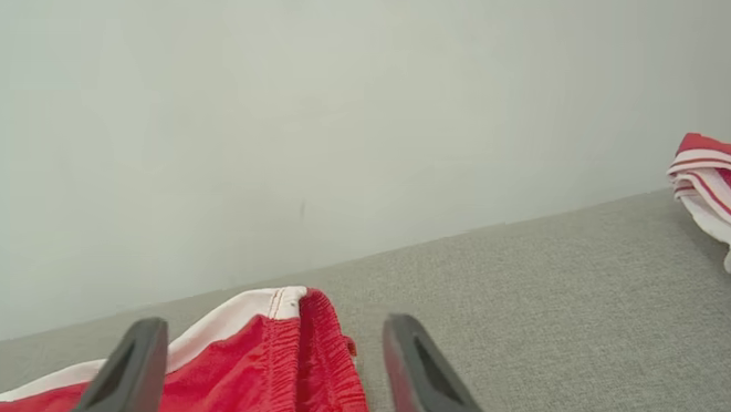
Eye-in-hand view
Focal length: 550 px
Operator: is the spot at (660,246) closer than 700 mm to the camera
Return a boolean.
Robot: True
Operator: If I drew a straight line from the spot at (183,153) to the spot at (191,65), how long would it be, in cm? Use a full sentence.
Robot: The estimated distance from the spot at (191,65) to the spot at (183,153) is 9.6 cm.
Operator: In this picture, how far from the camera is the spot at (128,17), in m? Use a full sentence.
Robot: Seen from the camera, the spot at (128,17) lies at a depth of 0.594 m.
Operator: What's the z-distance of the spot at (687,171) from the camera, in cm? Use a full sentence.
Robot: From the lens, the spot at (687,171) is about 38.3 cm away.
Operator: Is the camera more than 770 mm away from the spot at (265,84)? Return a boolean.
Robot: False
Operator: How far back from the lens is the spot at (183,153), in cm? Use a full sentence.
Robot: The spot at (183,153) sits 63.5 cm from the camera.
